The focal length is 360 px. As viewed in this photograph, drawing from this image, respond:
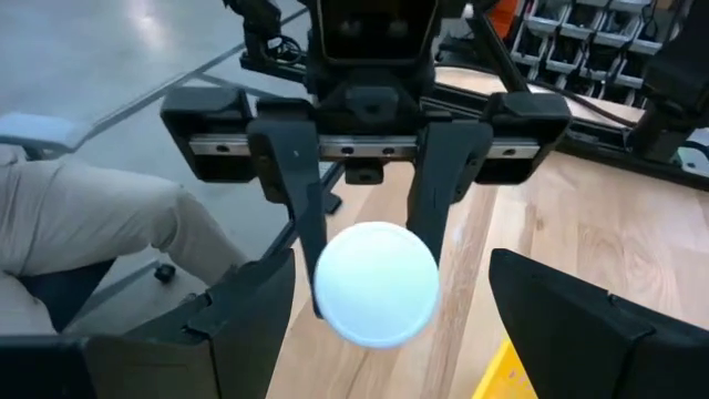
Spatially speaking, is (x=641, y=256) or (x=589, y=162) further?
(x=589, y=162)

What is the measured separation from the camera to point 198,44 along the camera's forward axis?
2.594 meters

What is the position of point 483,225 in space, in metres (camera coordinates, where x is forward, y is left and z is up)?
(0.402, -0.143, -0.028)

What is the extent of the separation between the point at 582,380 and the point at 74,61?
3142 millimetres

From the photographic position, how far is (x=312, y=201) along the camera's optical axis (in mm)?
150

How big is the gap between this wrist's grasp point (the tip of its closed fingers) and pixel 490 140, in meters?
0.078

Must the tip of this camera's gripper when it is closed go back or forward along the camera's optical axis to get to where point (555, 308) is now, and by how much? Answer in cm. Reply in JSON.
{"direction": "back", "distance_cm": 3.4}

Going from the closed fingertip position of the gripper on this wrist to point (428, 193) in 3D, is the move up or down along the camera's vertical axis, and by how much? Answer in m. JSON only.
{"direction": "up", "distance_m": 0.022}

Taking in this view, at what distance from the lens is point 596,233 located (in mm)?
400

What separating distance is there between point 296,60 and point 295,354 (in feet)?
1.602

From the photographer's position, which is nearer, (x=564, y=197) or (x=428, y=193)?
(x=428, y=193)

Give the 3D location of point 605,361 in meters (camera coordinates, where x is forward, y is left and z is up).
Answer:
(0.062, -0.044, -0.028)

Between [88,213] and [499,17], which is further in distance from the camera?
[499,17]

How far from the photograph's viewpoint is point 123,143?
1.791 metres

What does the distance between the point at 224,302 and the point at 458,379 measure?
27.4cm

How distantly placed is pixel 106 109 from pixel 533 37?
2350mm

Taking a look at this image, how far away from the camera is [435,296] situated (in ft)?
0.334

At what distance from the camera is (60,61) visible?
2357 millimetres

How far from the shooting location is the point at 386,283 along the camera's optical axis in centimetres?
10.2

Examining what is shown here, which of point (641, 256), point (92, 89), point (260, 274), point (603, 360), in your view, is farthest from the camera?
point (92, 89)

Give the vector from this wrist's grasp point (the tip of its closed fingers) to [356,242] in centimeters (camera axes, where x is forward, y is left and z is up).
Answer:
(-0.4, 1.0, 0.6)

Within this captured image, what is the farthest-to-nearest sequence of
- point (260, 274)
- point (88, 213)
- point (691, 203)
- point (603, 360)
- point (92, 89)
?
point (92, 89) > point (88, 213) > point (691, 203) > point (260, 274) > point (603, 360)

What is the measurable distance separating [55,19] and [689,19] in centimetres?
387.4

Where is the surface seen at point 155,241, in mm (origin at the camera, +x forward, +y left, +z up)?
(718, 403, -81)

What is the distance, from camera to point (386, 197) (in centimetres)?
42.6

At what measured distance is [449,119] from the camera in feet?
0.556

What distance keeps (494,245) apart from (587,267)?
9.5 centimetres
